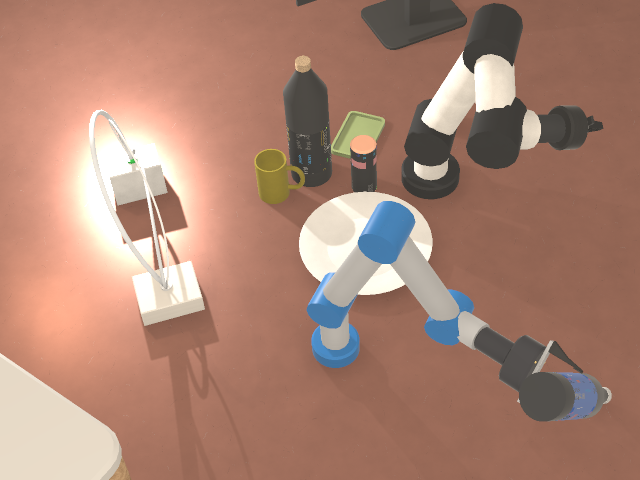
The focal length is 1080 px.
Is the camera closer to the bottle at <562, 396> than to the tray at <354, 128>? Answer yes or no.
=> yes
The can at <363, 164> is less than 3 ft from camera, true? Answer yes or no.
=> no
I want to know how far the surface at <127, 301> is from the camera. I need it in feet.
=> 6.9 ft
